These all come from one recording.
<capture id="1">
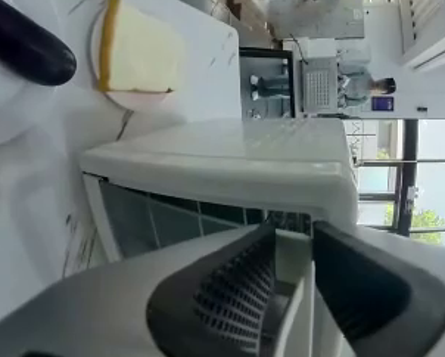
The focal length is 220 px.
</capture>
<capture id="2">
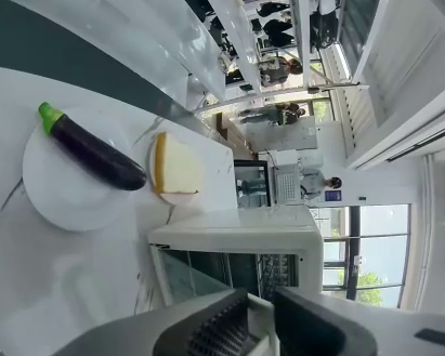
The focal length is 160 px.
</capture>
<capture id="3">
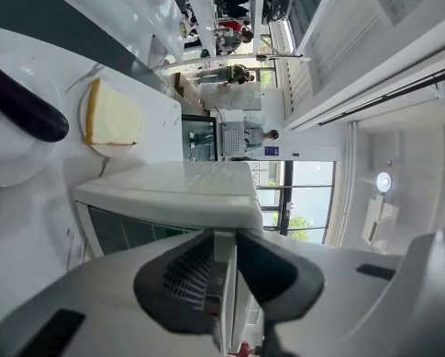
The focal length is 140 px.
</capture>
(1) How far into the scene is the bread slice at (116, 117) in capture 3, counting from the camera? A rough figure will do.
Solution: 20 cm
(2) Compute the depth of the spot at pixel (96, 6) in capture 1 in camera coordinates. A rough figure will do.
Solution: 21 cm
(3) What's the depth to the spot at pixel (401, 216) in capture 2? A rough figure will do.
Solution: 293 cm
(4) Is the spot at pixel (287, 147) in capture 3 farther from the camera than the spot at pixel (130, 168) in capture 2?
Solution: Yes
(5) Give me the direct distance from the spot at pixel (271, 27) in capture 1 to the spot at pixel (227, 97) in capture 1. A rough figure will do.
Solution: 412 cm
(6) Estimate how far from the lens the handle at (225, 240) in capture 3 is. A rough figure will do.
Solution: 12 cm
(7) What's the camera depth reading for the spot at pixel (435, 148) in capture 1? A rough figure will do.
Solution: 331 cm
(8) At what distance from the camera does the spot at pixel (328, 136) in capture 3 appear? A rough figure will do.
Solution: 401 cm
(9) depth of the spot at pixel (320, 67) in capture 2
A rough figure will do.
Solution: 417 cm
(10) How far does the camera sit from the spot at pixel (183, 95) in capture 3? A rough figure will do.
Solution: 240 cm
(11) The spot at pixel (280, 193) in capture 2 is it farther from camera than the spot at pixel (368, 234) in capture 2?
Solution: No
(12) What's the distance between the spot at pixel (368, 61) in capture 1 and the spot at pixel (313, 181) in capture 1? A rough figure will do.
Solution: 467 cm
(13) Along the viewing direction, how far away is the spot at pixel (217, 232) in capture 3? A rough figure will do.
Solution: 12 cm
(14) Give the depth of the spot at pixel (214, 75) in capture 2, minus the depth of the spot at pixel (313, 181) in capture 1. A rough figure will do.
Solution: 139 cm
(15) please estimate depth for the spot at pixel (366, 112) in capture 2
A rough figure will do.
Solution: 284 cm
